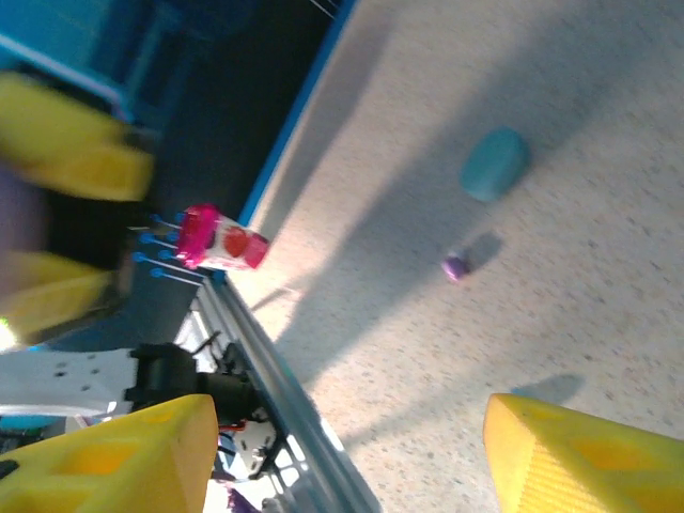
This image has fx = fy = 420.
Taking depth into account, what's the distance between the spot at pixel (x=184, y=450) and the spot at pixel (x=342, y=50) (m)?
0.678
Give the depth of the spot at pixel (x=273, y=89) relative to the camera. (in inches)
28.5
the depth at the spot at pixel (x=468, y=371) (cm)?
31.6
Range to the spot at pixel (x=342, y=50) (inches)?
25.6
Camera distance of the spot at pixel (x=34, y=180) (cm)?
11.8
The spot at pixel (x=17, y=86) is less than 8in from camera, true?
Yes.
